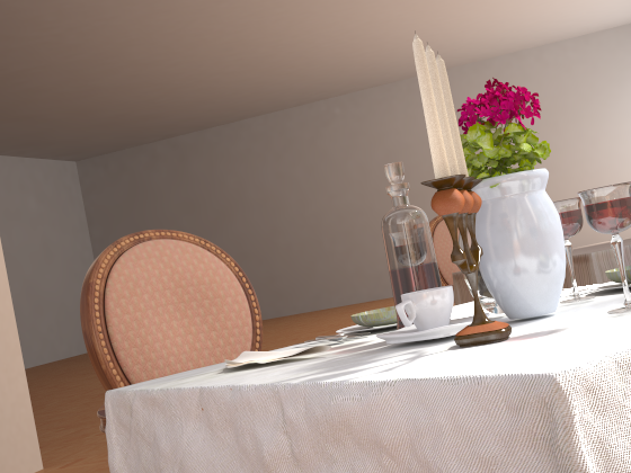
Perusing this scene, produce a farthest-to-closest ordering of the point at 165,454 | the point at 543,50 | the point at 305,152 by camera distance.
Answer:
the point at 305,152
the point at 543,50
the point at 165,454

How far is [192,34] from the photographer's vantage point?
498 inches

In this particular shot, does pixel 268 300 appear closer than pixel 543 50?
No

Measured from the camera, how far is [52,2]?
33.8 feet

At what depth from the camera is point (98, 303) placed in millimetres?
1882

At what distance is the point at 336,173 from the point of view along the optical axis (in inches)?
764

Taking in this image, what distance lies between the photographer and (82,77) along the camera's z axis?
13.8 meters

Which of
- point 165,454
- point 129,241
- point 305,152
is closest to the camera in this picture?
point 165,454

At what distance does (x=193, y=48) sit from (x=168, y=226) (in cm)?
762

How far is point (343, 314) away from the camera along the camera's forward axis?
1602 centimetres

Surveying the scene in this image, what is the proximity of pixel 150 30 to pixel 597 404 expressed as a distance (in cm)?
1184

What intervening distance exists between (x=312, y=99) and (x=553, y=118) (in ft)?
14.7

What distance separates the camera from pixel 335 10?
507 inches

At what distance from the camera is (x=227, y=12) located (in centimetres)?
1197

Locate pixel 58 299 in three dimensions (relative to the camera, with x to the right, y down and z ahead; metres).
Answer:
(-5.07, 1.23, 19.52)

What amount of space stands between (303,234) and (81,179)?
16.7ft

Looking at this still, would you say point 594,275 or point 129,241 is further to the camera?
point 594,275

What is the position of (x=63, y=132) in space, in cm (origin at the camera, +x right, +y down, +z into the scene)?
(-444, -183, 1756)

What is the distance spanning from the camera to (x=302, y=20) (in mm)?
13054

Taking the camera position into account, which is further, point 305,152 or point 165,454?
point 305,152

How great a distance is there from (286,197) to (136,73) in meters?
6.07

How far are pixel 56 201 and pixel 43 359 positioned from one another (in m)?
3.40

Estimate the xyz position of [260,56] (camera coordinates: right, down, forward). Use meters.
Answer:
(-0.80, -2.62, 14.67)
